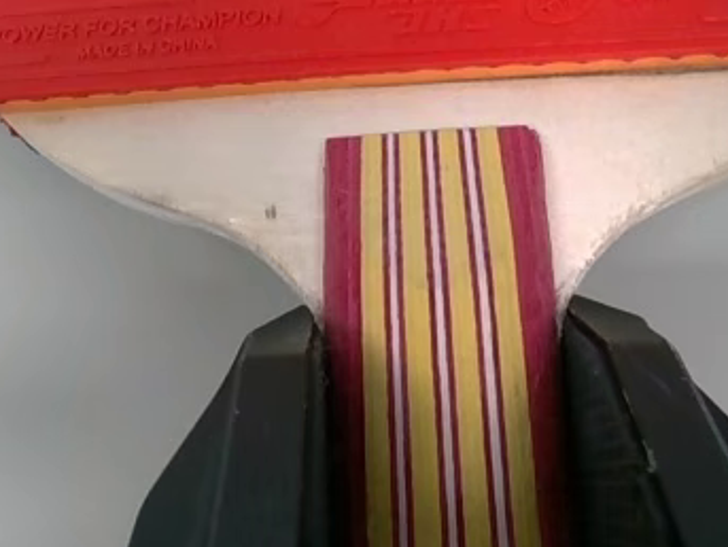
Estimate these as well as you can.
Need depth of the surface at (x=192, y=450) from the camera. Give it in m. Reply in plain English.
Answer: About 0.07 metres.
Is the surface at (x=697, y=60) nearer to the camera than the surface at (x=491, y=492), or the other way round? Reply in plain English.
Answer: The surface at (x=491, y=492), it seems.
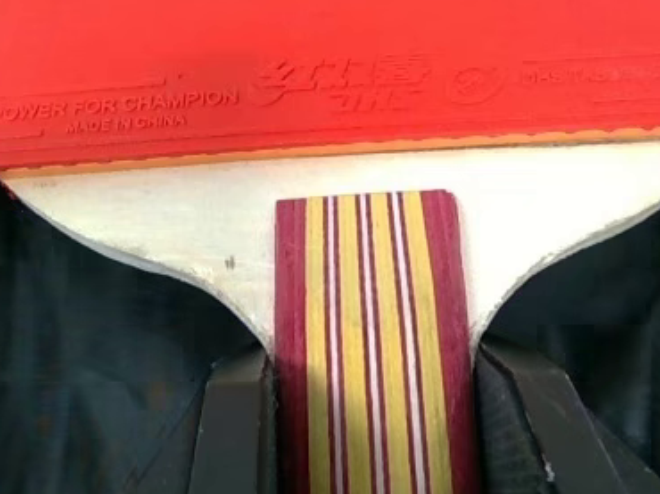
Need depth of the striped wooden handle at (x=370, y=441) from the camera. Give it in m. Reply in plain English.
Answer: About 0.08 metres.
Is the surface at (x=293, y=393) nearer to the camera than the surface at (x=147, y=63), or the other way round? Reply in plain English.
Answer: The surface at (x=293, y=393), it seems.
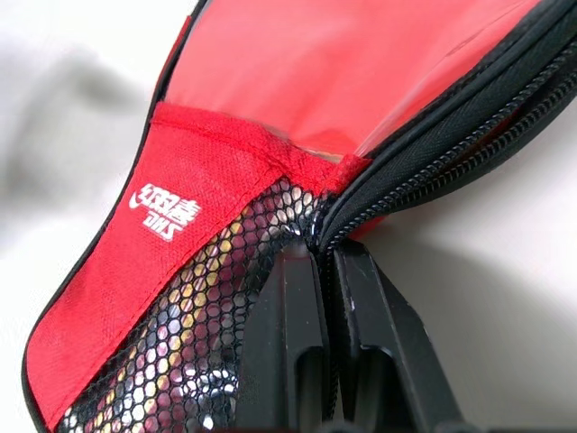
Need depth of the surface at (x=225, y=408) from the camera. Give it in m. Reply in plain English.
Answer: About 0.08 metres.
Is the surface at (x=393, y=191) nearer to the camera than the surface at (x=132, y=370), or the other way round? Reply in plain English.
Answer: The surface at (x=393, y=191), it seems.
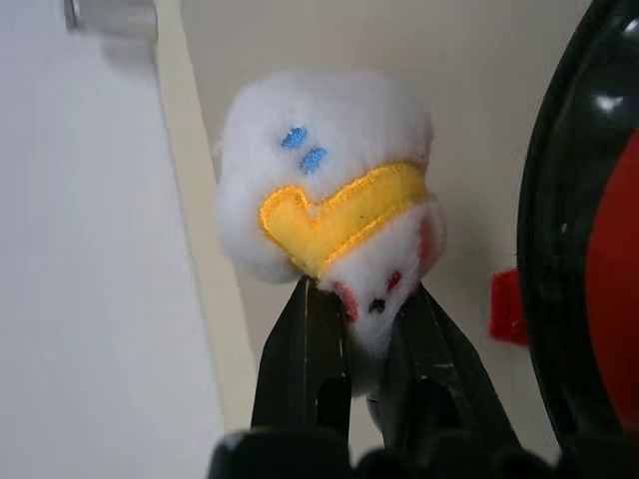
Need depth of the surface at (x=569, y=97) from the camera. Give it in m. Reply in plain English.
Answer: About 0.09 metres.
